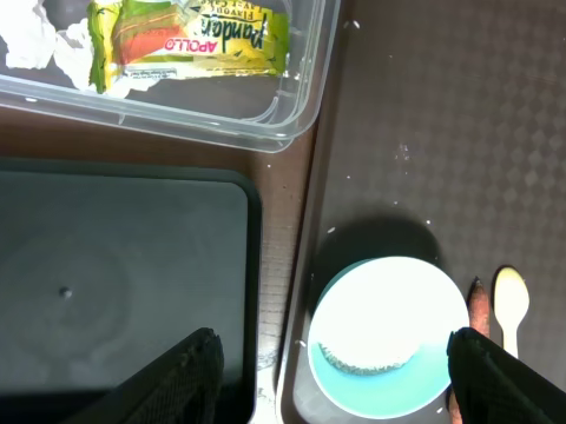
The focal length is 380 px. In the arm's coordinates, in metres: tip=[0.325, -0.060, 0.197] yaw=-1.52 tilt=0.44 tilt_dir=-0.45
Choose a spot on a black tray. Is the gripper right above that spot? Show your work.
Black tray: at (106, 251)
Going straight down, the gripper lands at: (273, 236)
Gap right in the picture ≈ -0.117 m
Gap up in the picture ≈ -0.009 m
Picture right, in the arm's axes = (cos(yaw), sin(yaw)) = (cos(-1.52), sin(-1.52)) = (0.051, -0.999)
Picture up, in the arm's axes = (-sin(yaw), cos(yaw)) = (0.999, 0.051)
Move = gap right · picture right + gap up · picture up = -0.117 · (0.051, -0.999) + (-0.009) · (0.999, 0.051) = (-0.015, 0.116) m
Goal = tip + move = (0.325, -0.060) + (-0.015, 0.116) = (0.310, 0.056) m
Distance to move = √((-0.015)² + 0.116²) = 0.117 m
Lined up (within 0.02 m)? 0.117 ≥ 0.02, so no
